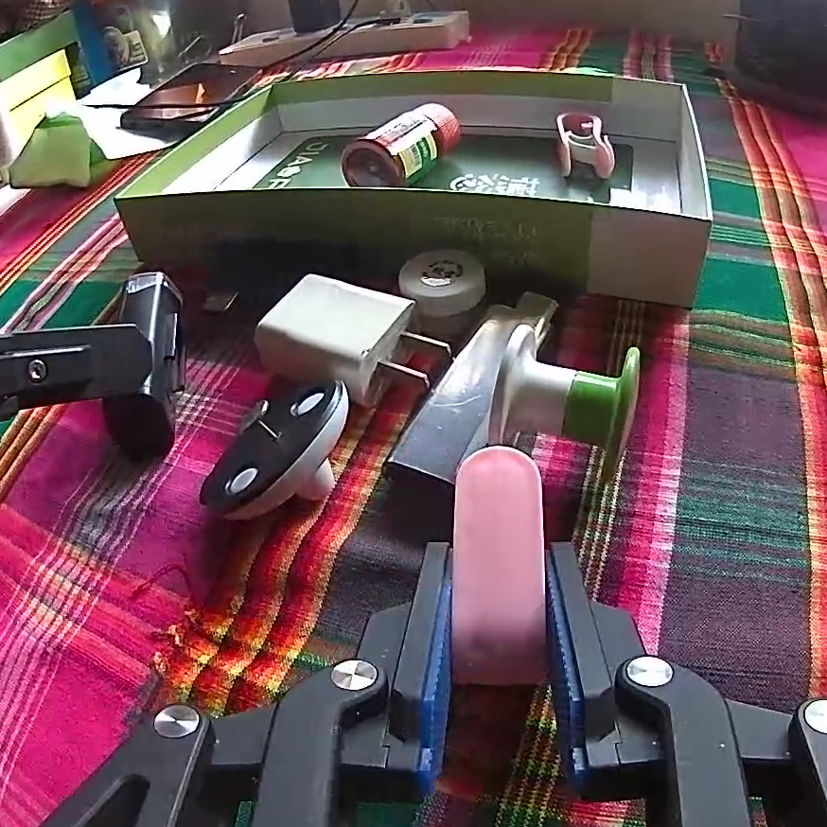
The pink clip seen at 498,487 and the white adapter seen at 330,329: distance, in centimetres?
7.5
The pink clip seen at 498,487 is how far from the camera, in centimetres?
11.6
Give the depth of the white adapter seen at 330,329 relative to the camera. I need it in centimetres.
15.9
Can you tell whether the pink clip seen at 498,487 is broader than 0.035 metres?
No
